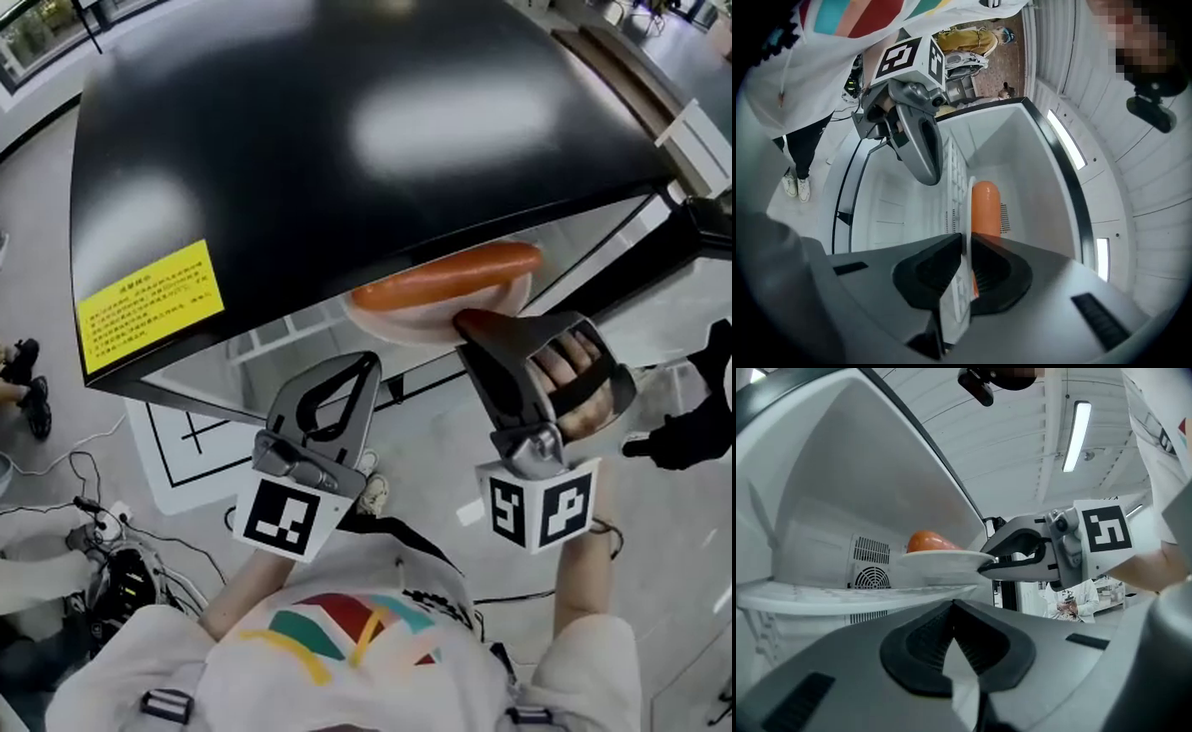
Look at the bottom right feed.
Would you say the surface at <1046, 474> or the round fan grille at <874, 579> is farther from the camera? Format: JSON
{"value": "surface at <1046, 474>"}
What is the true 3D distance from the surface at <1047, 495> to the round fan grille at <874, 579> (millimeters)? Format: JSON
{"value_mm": 3776}
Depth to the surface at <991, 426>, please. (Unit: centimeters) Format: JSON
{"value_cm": 122}
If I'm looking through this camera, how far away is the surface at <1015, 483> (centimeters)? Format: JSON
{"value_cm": 237}
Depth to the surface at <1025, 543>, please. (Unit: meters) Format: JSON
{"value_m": 0.19}
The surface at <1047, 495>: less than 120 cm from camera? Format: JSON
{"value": false}
